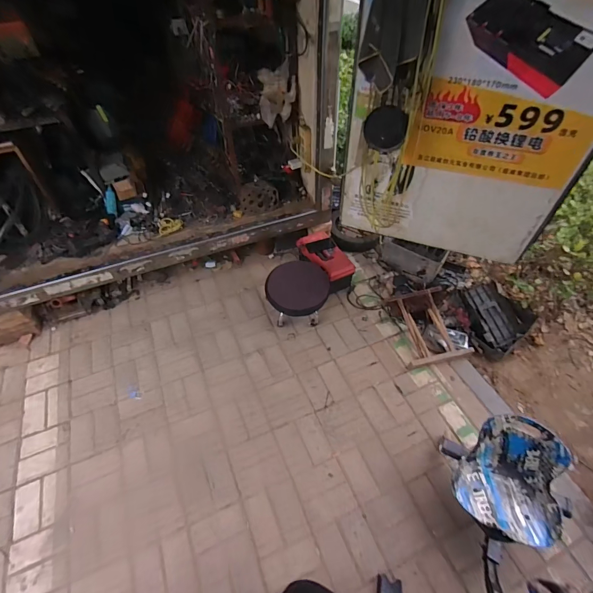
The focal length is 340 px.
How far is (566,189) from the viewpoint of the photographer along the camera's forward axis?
123.9 centimetres

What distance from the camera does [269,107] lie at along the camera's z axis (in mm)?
1560

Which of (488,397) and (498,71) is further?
(488,397)

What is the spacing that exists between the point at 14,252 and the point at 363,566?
197.9cm

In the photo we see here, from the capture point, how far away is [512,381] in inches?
59.82

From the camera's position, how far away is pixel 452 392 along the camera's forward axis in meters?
1.489

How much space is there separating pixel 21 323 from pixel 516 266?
2473 mm

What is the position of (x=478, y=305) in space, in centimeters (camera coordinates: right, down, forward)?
(89.0, 4.3, 166.4)

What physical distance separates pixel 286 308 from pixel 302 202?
655 mm

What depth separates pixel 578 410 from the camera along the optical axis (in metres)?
1.438

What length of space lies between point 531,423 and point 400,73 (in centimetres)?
121.9

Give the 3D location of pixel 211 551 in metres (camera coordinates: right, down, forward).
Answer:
(-0.284, 0.855, 1.141)

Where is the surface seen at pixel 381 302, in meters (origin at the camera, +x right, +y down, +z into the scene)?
(0.443, 0.032, 1.778)

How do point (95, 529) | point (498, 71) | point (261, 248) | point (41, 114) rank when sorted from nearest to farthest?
1. point (498, 71)
2. point (95, 529)
3. point (41, 114)
4. point (261, 248)

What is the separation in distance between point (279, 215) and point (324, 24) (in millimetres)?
840

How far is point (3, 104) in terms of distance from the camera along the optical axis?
1.407 meters

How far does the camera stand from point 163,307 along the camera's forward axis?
1.827 metres

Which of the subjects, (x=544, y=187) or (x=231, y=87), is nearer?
(x=544, y=187)

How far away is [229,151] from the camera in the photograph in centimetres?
168.9

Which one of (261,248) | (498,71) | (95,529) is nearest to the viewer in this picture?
(498,71)

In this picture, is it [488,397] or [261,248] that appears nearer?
[488,397]

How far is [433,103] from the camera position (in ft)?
3.944

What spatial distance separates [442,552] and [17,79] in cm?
255.5
